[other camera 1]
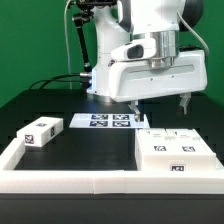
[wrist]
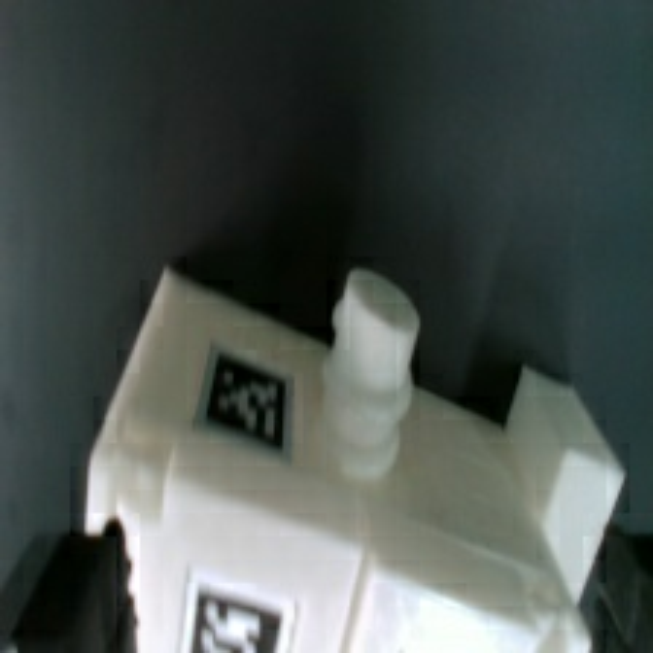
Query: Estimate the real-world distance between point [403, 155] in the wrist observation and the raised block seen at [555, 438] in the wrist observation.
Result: It comes to 6.8 centimetres.
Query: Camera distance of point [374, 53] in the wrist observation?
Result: 13.5 centimetres or so.
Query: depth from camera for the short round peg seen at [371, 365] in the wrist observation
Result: The camera is 11.6 centimetres from the short round peg seen at [371, 365] in the wrist observation.
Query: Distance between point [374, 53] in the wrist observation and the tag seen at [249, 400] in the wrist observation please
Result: ~6.7 centimetres
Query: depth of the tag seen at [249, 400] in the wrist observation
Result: 12.3 centimetres.
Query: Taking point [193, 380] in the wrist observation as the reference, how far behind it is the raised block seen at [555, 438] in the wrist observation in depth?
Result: by 2.2 centimetres
